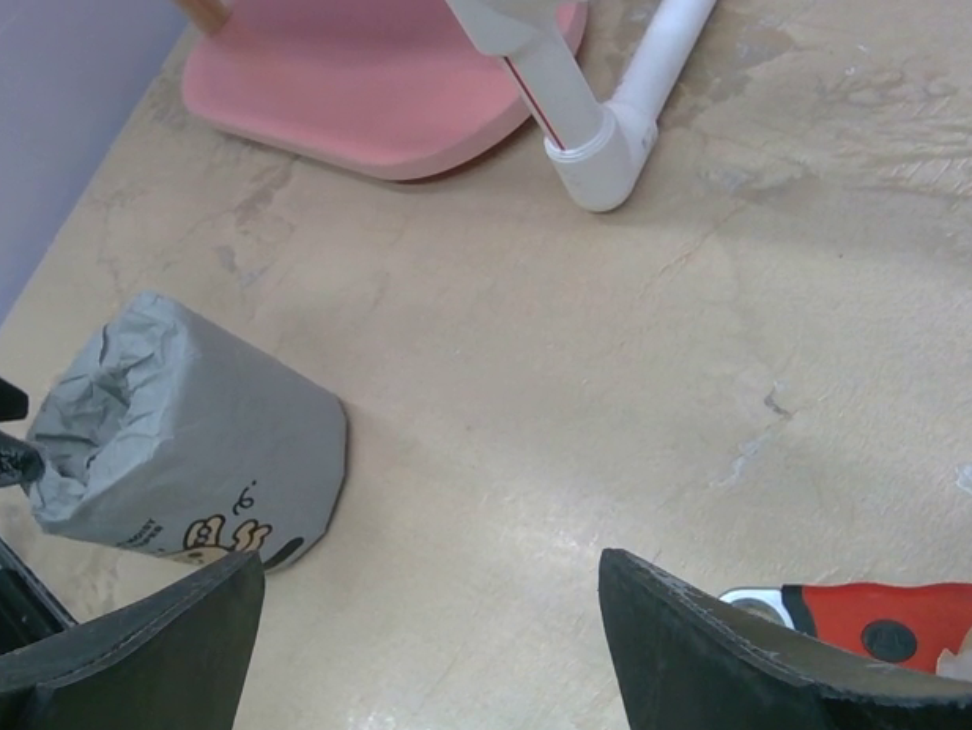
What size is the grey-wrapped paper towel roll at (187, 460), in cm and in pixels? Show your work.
Physical span ~ 14.2 cm
Edge pixels: (55, 385), (319, 535)
Span in pixels = sqrt((319 - 55)**2 + (535 - 385)**2) = 304 px
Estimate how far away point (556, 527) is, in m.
0.293
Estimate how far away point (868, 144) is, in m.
0.288
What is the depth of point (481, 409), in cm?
33.6
